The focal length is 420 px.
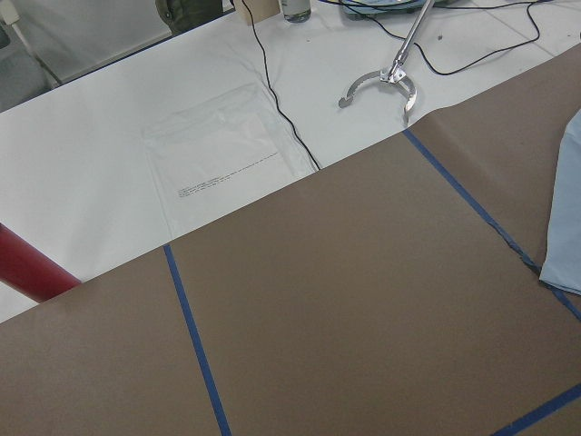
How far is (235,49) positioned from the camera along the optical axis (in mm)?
1026

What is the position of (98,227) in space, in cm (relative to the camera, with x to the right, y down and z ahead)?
(-35.9, 1.3, 78.9)

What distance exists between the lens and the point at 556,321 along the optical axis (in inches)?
18.32

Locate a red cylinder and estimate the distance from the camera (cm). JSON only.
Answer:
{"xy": [27, 273], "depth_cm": 59.6}

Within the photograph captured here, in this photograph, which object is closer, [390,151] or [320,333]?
[320,333]

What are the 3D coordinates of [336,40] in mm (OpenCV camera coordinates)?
(105, -417, 978)

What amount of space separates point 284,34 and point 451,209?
26.61 inches

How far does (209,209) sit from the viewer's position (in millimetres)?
768

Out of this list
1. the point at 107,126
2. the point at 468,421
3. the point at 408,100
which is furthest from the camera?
the point at 107,126

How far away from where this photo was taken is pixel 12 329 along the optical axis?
1.901ft

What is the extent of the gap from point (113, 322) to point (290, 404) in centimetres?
26.0

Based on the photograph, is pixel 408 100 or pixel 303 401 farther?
pixel 408 100

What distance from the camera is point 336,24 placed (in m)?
1.013

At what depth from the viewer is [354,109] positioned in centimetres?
84.6

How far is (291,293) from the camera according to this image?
53.8cm

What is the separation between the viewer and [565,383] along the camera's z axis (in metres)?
0.431

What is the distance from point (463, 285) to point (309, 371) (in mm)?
210

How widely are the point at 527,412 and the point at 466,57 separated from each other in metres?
0.712
